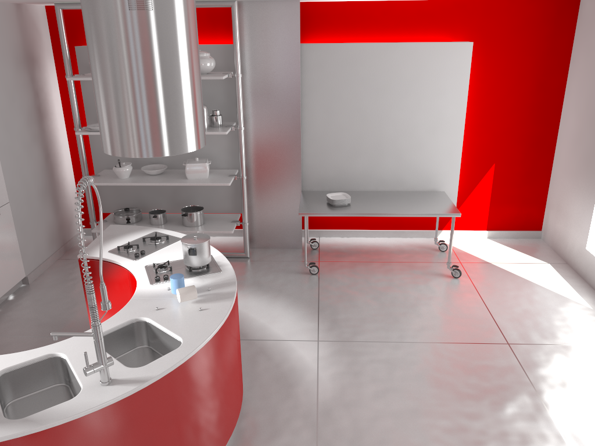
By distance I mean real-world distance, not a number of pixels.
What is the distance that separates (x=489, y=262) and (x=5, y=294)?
4821 millimetres

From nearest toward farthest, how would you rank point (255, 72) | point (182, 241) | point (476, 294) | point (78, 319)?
point (182, 241), point (78, 319), point (476, 294), point (255, 72)

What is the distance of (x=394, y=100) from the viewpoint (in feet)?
17.4

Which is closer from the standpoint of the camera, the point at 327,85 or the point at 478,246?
the point at 327,85

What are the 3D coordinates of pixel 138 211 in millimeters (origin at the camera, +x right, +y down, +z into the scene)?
(-1716, -122, 5564)

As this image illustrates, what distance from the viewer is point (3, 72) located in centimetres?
471

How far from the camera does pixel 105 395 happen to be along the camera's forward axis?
2.22 meters

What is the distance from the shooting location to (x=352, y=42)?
5394 mm

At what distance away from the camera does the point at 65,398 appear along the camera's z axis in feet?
8.15

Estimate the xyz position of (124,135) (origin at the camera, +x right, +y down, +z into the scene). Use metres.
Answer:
(-1.00, -0.51, 2.98)

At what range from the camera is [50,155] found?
552 centimetres

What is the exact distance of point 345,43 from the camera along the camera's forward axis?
17.1ft

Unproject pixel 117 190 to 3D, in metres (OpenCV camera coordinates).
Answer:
(-2.02, -0.37, 5.78)

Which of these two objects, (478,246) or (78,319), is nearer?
(78,319)

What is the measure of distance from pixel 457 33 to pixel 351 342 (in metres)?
3.38

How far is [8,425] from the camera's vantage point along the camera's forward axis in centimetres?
206

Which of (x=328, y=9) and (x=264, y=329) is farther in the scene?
(x=328, y=9)

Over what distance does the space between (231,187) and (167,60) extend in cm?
287

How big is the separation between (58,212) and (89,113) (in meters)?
1.16

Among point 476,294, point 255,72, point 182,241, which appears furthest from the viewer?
point 255,72

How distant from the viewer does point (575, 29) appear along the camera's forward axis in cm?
526

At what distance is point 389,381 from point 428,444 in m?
0.60

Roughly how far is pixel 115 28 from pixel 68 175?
3594mm
